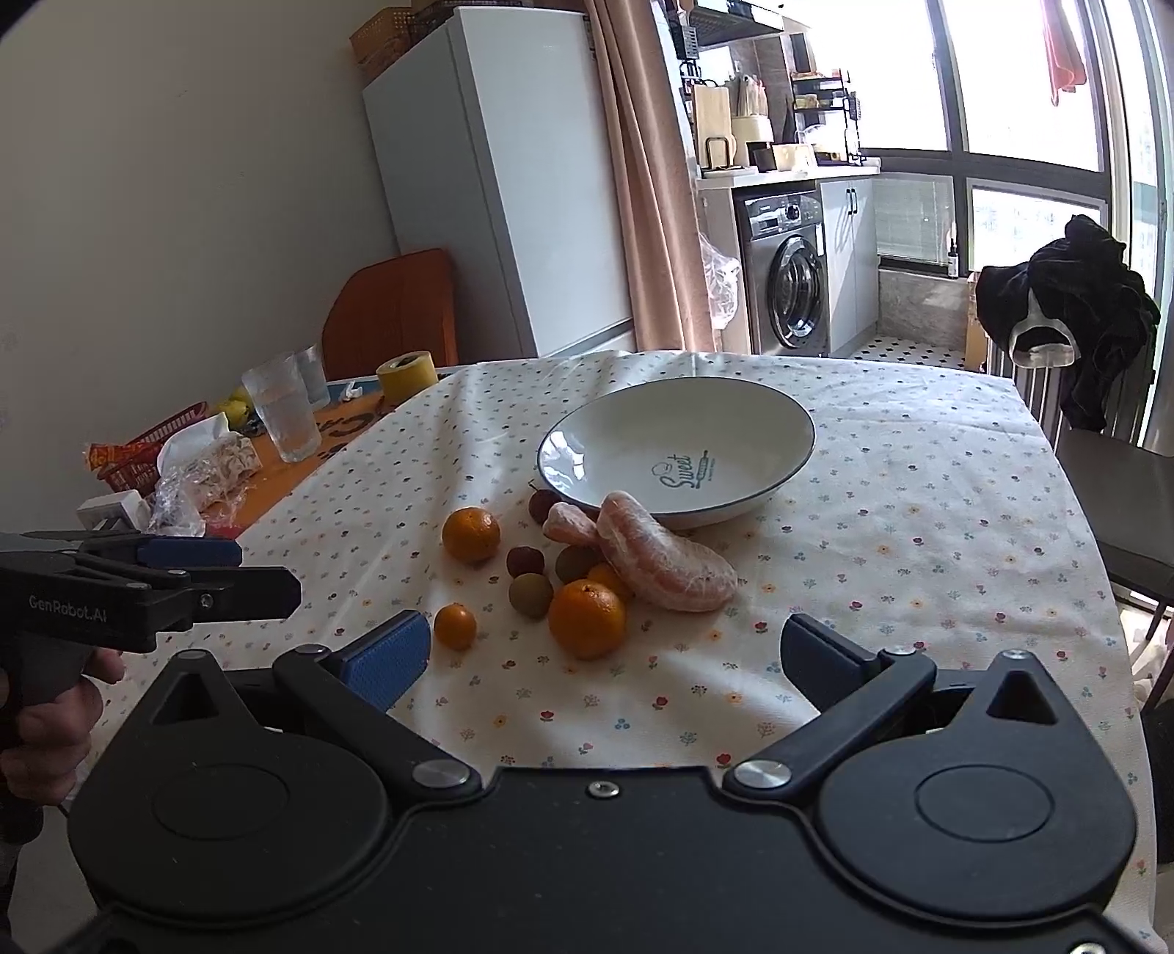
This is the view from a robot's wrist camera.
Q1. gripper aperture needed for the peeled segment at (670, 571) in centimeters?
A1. About 4.1 centimeters.

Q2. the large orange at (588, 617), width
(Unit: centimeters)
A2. Roughly 4.3 centimeters.

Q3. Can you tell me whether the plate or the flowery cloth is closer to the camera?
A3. Going with the flowery cloth.

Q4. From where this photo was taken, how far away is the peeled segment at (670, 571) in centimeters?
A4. About 29.4 centimeters.

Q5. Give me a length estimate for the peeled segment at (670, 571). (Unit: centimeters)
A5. Roughly 8.6 centimeters.

